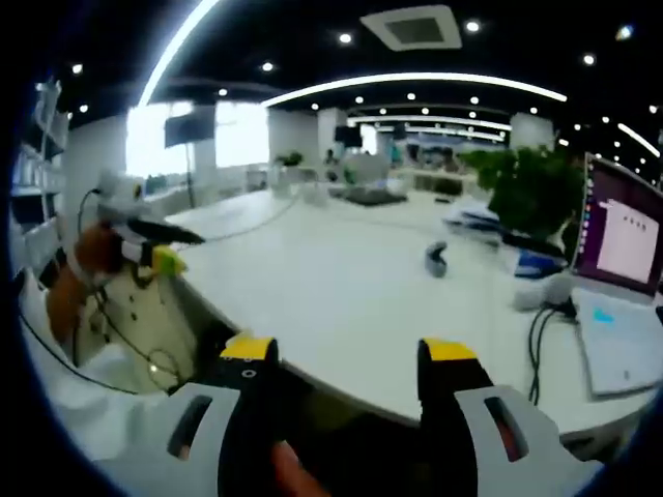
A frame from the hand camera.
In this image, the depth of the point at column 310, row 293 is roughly 0.318 metres.
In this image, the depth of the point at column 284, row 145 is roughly 5.227 metres.
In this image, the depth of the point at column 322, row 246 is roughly 0.479 metres.
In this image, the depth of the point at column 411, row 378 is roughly 0.179 metres.
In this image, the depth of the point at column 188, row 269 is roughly 0.368 metres.
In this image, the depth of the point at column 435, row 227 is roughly 0.604 metres.
